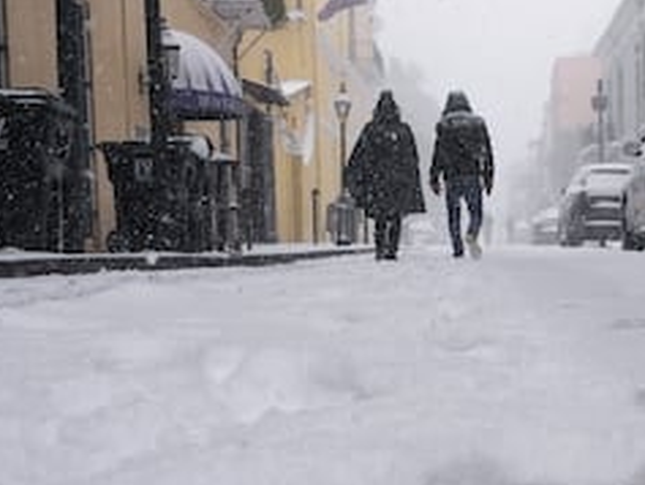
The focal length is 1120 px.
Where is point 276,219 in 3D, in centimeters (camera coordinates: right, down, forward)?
(-109, -55, 2758)

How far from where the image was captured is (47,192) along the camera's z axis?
315 inches

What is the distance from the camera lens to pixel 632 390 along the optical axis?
1907mm

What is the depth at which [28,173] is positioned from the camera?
7.88m

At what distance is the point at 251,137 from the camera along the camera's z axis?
24927 mm

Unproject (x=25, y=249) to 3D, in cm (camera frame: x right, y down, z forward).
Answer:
(-203, 5, 800)

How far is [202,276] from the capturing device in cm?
687

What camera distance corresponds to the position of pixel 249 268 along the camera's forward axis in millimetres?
9107

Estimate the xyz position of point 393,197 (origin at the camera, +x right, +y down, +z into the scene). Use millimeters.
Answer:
(680, -424, 10594)

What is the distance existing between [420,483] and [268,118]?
2486 cm

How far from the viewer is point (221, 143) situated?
2130 cm

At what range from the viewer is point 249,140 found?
81.7 ft

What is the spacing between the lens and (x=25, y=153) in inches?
310
